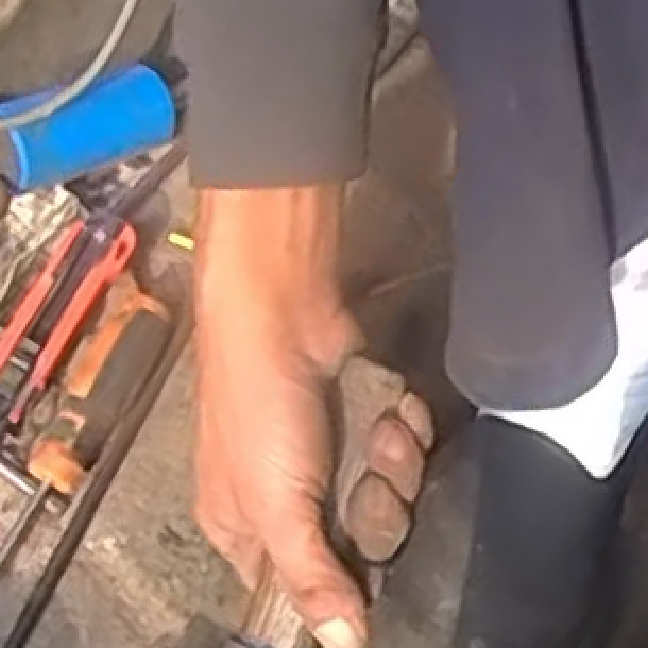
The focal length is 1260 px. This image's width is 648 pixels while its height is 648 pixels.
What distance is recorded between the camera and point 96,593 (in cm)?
57.7

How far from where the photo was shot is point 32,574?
0.586 m

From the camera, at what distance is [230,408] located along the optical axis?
46.0cm

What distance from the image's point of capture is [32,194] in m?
0.688

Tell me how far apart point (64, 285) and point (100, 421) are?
82 millimetres

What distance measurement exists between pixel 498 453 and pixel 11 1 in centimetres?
35.0

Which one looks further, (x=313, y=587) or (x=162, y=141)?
(x=162, y=141)

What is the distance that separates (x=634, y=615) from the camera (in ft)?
1.833

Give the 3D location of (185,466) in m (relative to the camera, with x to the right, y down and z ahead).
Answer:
(-0.069, 0.070, 0.619)

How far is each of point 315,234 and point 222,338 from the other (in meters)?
0.054

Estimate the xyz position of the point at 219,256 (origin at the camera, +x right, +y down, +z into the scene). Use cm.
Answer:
(-3.8, -2.5, 45.8)

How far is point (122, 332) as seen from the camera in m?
0.627

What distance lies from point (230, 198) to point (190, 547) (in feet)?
0.661

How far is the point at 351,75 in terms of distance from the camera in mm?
469

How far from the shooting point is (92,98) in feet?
2.283

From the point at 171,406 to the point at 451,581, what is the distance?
0.592ft

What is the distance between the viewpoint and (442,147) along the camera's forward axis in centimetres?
72.3

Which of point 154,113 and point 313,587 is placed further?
point 154,113

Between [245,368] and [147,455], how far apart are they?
0.588 ft

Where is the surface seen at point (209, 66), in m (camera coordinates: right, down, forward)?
(-0.041, -0.091, 0.441)
